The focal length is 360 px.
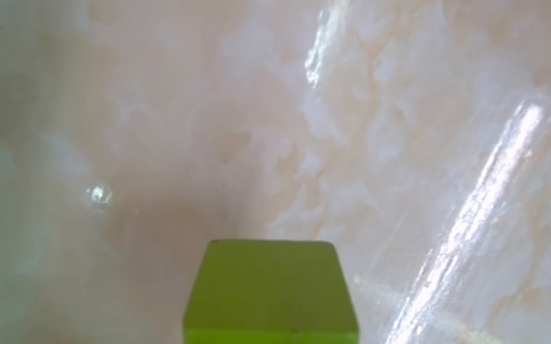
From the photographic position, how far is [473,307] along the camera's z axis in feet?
0.399

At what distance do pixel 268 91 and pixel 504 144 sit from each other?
74 mm

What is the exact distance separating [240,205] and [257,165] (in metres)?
0.014

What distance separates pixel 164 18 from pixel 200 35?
0.011m

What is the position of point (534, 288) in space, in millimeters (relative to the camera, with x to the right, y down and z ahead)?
(88, 37, 120)

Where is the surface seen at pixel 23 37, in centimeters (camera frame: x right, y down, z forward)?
(-7.7, -3.8, 11.0)

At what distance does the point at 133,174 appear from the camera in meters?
0.116

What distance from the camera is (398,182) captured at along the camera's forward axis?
0.115m

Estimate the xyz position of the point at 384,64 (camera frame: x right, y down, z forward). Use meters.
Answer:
(0.032, -0.029, 0.109)

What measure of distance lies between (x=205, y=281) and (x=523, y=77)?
10.6 centimetres

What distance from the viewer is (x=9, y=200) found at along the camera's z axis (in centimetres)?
11.9

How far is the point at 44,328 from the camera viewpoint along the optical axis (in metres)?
0.127

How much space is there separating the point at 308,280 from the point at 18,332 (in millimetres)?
125

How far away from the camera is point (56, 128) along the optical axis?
0.114 meters

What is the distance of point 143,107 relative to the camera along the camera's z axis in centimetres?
11.2

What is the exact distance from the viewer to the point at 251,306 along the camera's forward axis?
0.063 m

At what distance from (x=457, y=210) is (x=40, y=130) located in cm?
13.7

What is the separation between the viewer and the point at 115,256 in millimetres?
121
